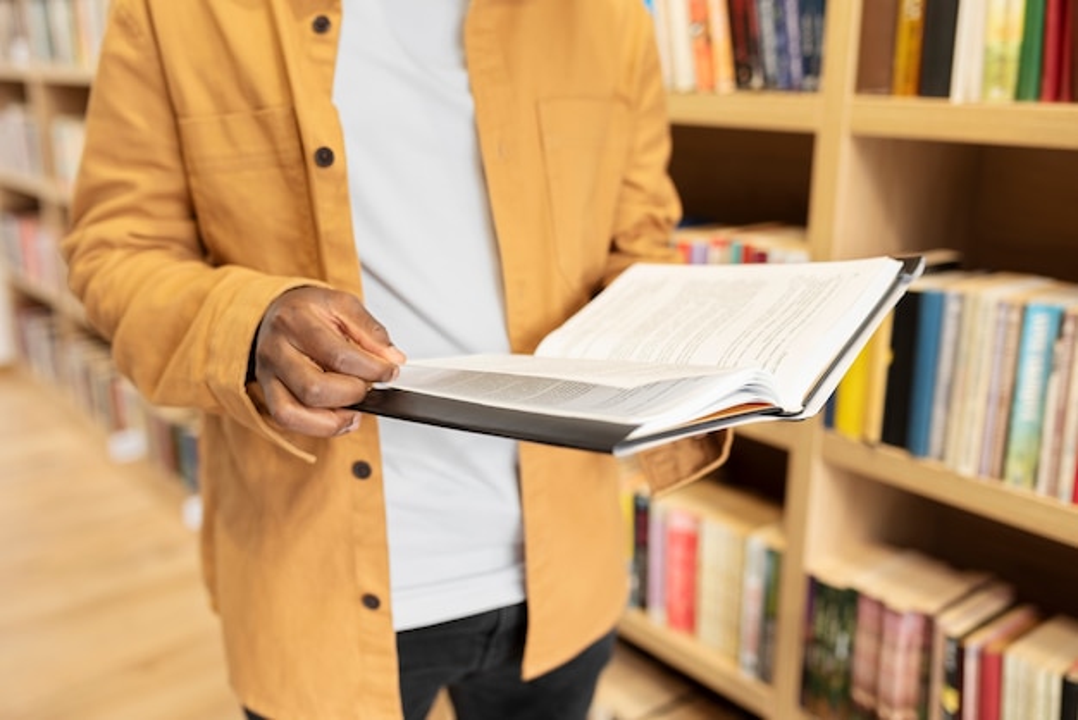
Please report the distance between the lens and the shirt pocket at [584, 180].
A. 1.34 m
B. 0.31 m
C. 0.65 m
A
Please report the distance between the lens and the spot at pixel [539, 572].
A. 1.32 m
B. 5.16 m
C. 2.08 m
D. 3.28 m
A
Please report the distance between the lens and the book at [665, 355].
A. 1.14 m
B. 1.72 m
A
Please report the distance between the lens and the blue book at [927, 357].
A. 0.36 m
B. 0.76 m
C. 3.38 m
D. 1.60 m
D
Please report the distance between the lens and the spot at pixel [885, 524].
A. 7.98 m
B. 3.01 m
C. 4.90 m
D. 1.85 m
D
Please report the distance between the lens and the spot at pixel [216, 185].
A. 0.53 m
B. 0.34 m
C. 1.24 m
D. 0.81 m
C
Along the viewing direction, how far away is the spot at pixel [85, 245]?
A. 2.38 m
B. 1.27 m
B
